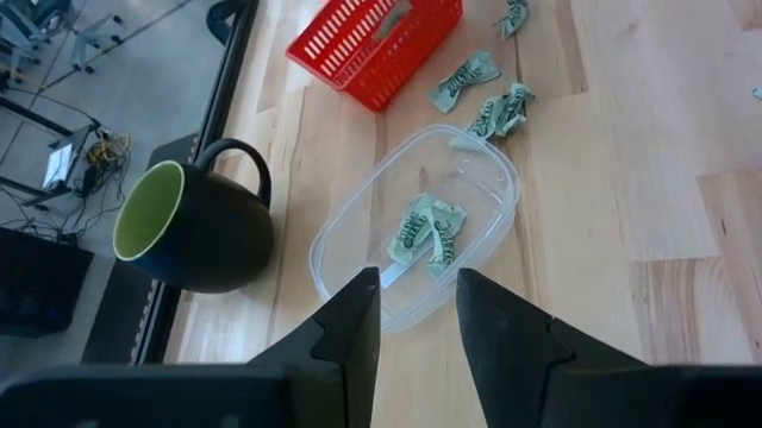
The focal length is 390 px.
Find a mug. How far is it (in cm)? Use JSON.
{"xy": [194, 233], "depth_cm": 28.5}
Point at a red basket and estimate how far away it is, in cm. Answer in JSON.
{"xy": [366, 67], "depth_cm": 31.8}
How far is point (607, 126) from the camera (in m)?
0.256
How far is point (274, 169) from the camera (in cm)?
40.9
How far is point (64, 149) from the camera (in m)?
2.690
